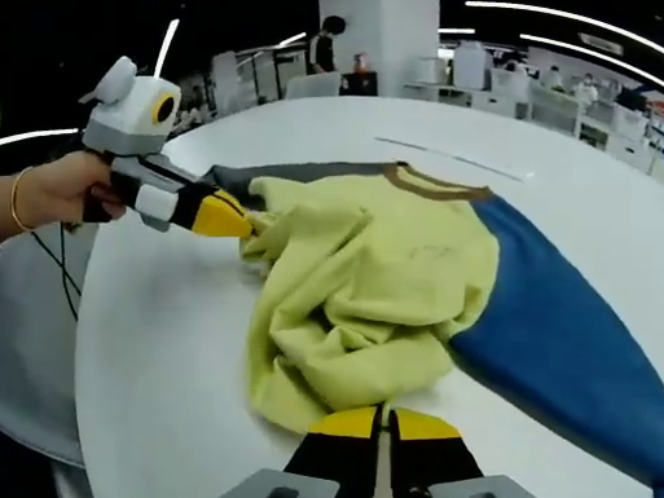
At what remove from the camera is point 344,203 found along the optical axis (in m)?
0.191

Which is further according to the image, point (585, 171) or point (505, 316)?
point (585, 171)

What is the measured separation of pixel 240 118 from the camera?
1298 millimetres

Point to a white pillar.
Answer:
[377,13]

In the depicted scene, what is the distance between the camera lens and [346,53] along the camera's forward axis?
8.491ft

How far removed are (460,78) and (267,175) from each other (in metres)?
2.406

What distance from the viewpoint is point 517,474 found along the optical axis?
7.3 centimetres

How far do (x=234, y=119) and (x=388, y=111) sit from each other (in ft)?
3.072

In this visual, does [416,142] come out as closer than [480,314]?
No

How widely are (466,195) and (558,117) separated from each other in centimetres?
207.8

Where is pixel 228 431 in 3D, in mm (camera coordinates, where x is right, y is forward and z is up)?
(-62, 120, -97)

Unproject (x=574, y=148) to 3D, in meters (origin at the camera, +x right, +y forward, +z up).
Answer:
(0.601, 0.470, 0.294)

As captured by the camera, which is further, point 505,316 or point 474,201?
point 474,201

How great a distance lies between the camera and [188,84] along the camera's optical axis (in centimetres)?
428.0

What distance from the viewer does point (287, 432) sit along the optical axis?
0.379 feet

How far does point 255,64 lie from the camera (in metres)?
4.762

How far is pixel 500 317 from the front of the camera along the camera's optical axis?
14.3 cm

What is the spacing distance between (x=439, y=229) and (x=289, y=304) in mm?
150
